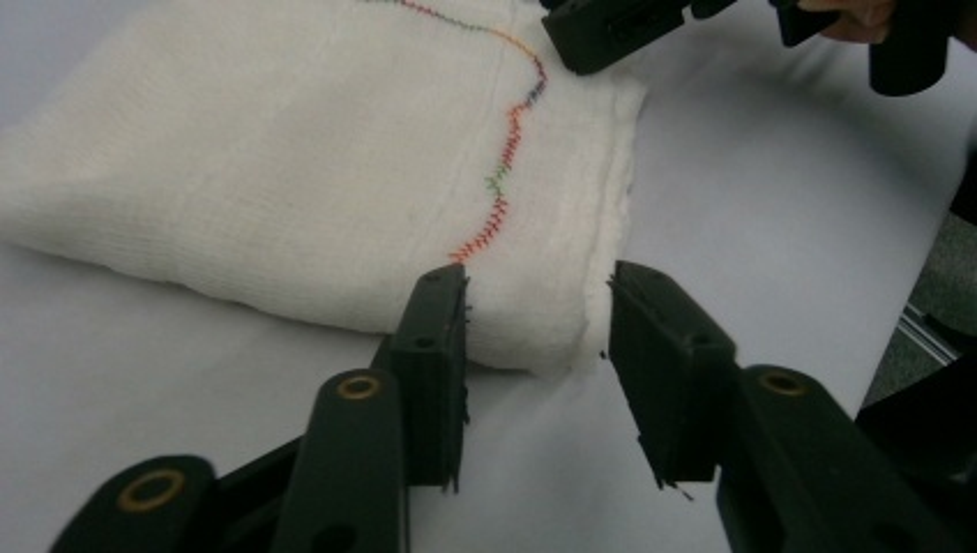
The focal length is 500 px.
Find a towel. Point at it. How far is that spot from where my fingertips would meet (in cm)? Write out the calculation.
Where the fingertips would meet: at (531, 309), depth ≈ 11.4 cm
Towel: at (286, 150), depth ≈ 12.2 cm
Ahead = object depth − fingertip depth = 12.2 − 11.4 = 0.8 cm
Right of the fingertips ≈ -5.9 cm
Down from the fingertips ≈ -3.8 cm
Total distance = √(ahead² + right² + down²) = √(0.8² + (-5.9)² + (-3.8)²) = 7.1 cm
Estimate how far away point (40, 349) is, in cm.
10.5
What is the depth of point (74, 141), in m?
0.111
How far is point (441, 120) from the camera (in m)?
0.144
